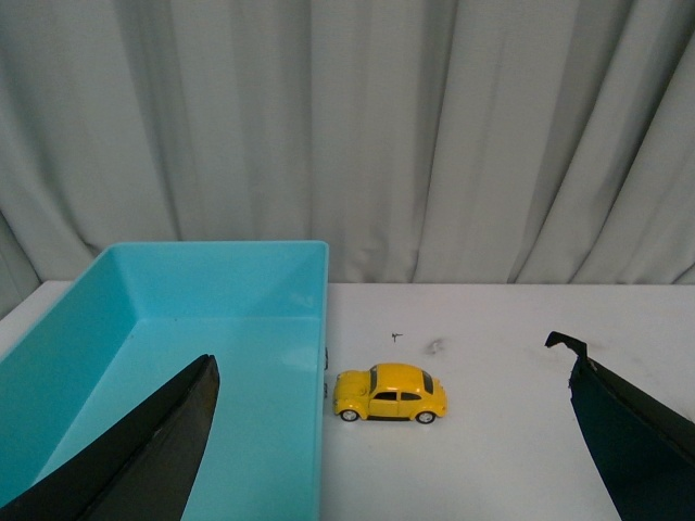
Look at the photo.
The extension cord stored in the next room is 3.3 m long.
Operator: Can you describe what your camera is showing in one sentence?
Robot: A yellow toy car sits on a white surface beside a large open turquoise bin, with a pale grey curtain behind and two dark gripper fingers in the foreground.
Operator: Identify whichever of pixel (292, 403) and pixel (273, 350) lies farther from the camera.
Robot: Pixel (273, 350)
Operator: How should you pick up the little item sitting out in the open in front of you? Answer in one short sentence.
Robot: Grip the yellow toy car gently by its sides and lift it straight up so it doesn't roll away.
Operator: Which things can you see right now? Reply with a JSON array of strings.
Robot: ["turquoise bin", "yellow toy car", "white surface", "pale grey curtain", "dark gripper fingers"]
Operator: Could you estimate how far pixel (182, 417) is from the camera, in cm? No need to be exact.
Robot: 8 centimetres
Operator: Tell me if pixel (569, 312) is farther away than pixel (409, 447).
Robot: Yes
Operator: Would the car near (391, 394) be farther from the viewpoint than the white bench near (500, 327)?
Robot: No
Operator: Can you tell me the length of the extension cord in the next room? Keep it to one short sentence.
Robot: The extension cord is 3.3 m long.
